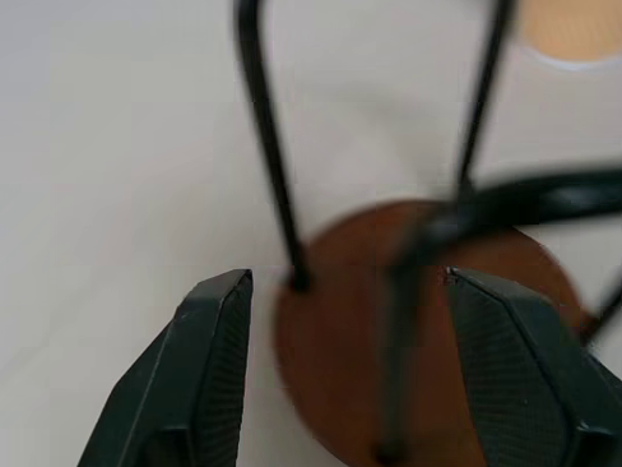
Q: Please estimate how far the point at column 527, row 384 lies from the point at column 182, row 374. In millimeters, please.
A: Straight line: 46 millimeters.
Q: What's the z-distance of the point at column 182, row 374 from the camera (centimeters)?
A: About 6.5 centimeters from the camera.
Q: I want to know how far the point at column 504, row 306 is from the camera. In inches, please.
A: Somewhere near 3.0 inches.
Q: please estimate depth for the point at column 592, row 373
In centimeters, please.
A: It's 6.5 centimeters away.
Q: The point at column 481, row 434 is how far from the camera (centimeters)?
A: Estimated at 8.4 centimeters.
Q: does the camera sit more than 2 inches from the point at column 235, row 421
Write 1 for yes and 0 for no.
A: 1
